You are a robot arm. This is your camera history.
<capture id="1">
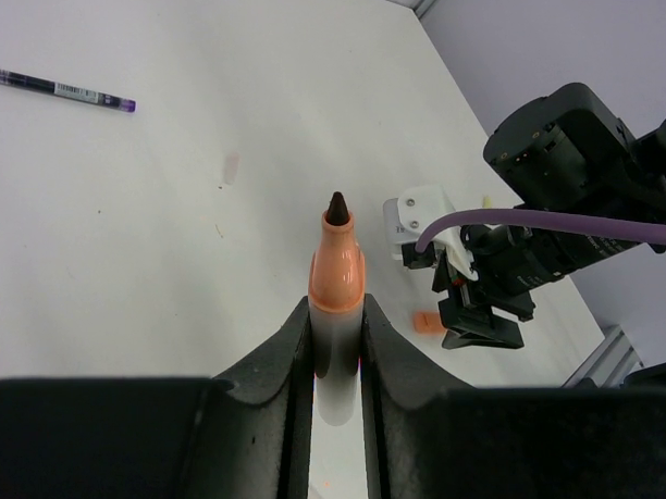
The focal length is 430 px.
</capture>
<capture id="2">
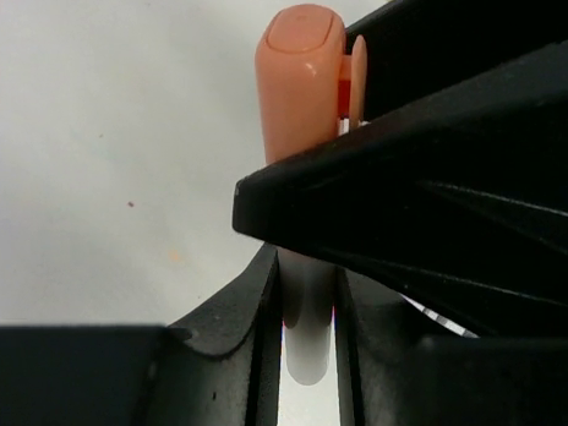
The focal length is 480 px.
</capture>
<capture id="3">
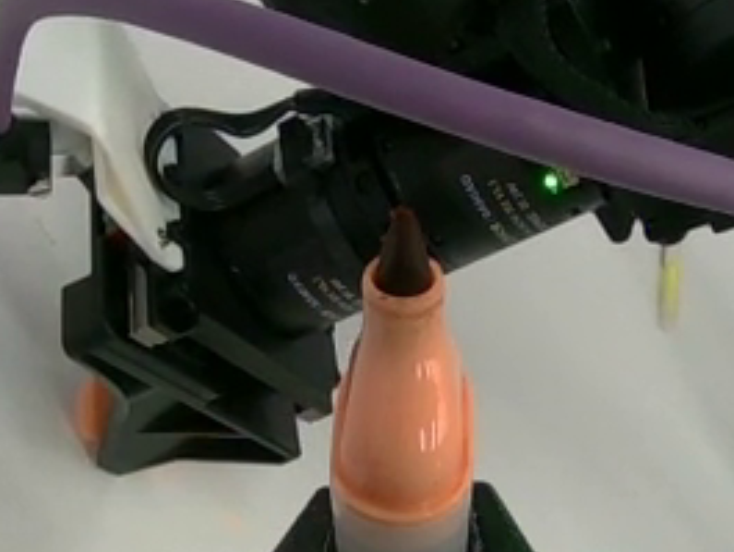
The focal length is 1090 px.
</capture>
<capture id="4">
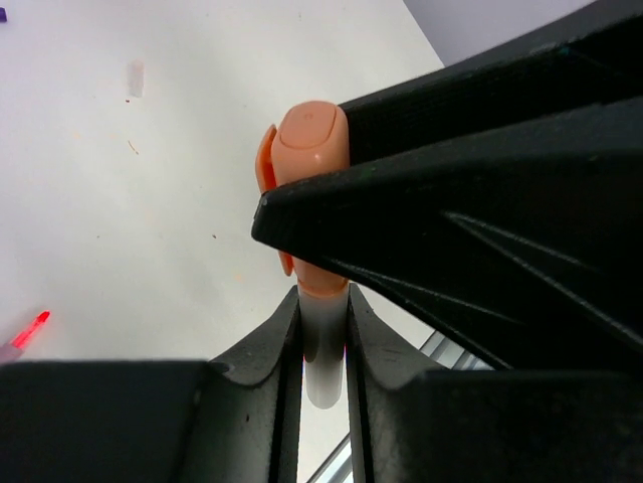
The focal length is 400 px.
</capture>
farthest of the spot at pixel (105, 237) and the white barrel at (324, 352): The spot at pixel (105, 237)
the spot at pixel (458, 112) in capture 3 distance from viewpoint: 15.2 centimeters
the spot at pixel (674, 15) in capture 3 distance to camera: 25.5 centimeters
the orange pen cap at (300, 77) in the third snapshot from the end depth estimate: 7.5 centimeters
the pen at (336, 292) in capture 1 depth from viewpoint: 10.1 centimeters
